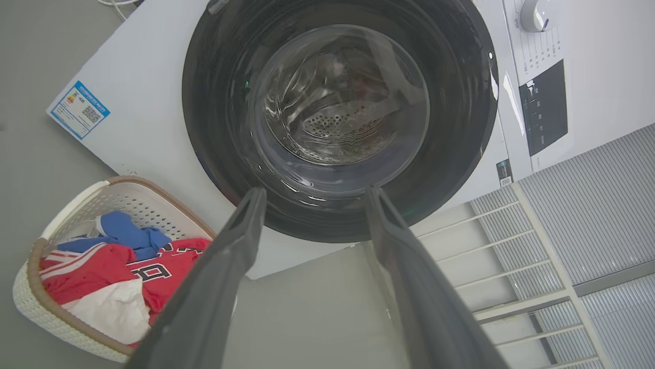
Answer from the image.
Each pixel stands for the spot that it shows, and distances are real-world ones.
I'm wondering how far the spot at <167, 283> is from the spot at <426, 106>. 521 mm
Depth estimate for the spot at <402, 245>, please. 73 mm
The spot at <357, 300>: more than 3000 mm from the lens or not? no
Need depth of the spot at <444, 233> from the camera. 1902 mm
Depth to the spot at <164, 263>, please. 420 mm
What's the range from the camera to the spot at <167, 283>? 419 mm
